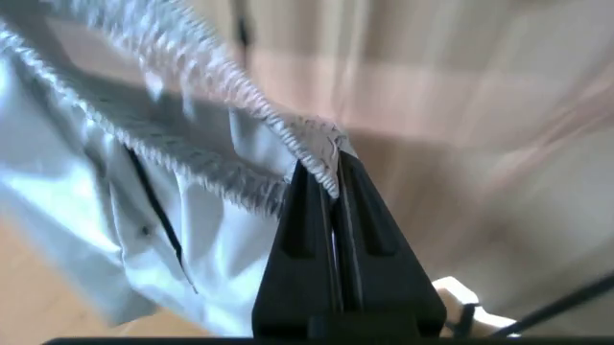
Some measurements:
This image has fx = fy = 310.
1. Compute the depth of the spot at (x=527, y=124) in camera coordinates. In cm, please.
53.8 centimeters.
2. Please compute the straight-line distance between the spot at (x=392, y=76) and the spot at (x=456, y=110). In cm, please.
13.3 centimeters.
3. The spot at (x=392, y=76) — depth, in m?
0.603 meters.
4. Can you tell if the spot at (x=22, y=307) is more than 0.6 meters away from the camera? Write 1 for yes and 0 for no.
1
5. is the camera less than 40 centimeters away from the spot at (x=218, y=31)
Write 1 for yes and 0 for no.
0
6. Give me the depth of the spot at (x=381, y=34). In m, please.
0.547 meters.
